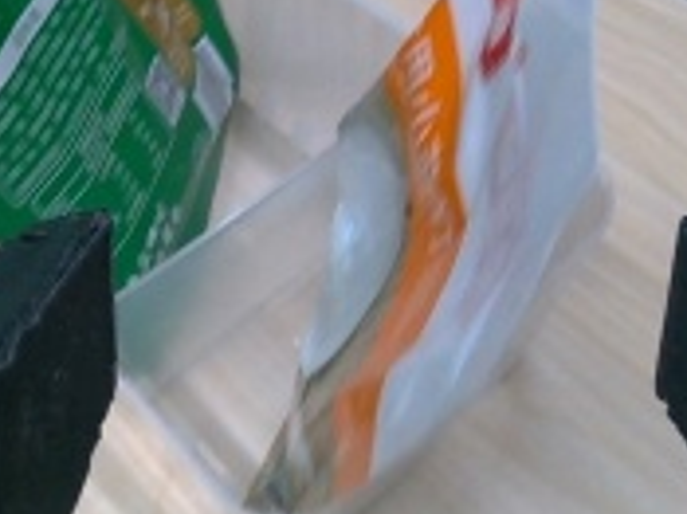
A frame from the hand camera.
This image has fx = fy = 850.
Q1. I need to know if the spot at pixel (60, 103) is closer than 6.2 inches to the camera.
A1. no

Q2. I need to know if the spot at pixel (284, 331) is closer than 31 inches to the camera.
A2. yes

Q3. I need to know if the spot at pixel (606, 9) is closer than 9 inches to the camera.
A3. no

Q4. I need to know if the spot at pixel (233, 288) is closer than 5.4 inches to the camera.
A4. no

Q5. I need to know if the spot at pixel (602, 213) is closer than 6 inches to the camera.
A5. no

